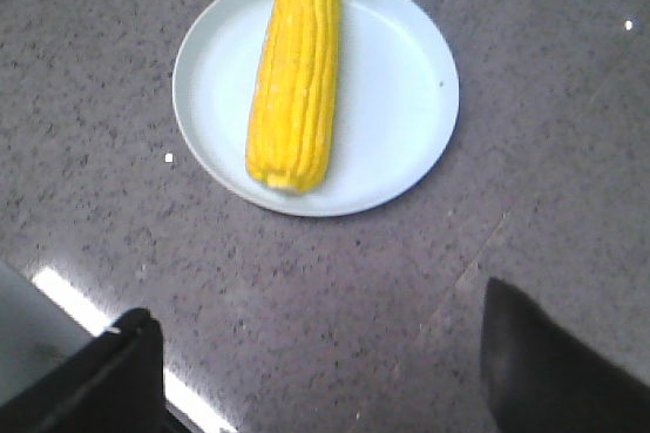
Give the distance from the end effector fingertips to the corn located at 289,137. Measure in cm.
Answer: 22.0
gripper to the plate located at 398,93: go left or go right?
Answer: right
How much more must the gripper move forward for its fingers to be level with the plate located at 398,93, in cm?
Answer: 28.9
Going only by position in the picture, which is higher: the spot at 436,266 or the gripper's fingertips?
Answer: the spot at 436,266
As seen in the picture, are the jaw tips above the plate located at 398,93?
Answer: no
